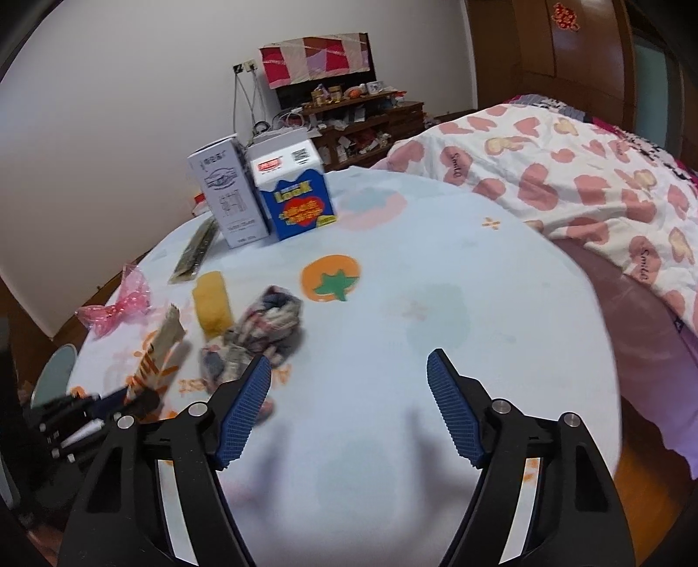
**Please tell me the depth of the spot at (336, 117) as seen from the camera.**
Approx. 167 centimetres.

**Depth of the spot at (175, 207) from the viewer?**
Approx. 164 centimetres.

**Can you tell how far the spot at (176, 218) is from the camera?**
Approx. 169 centimetres.

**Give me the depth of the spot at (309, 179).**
Approx. 27 centimetres.

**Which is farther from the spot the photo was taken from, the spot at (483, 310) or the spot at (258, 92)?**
The spot at (258, 92).

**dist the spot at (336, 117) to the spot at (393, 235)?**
Approx. 184 centimetres.

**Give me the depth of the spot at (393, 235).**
Approx. 26 centimetres.

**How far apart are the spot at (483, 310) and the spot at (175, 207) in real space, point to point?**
Approx. 208 centimetres.

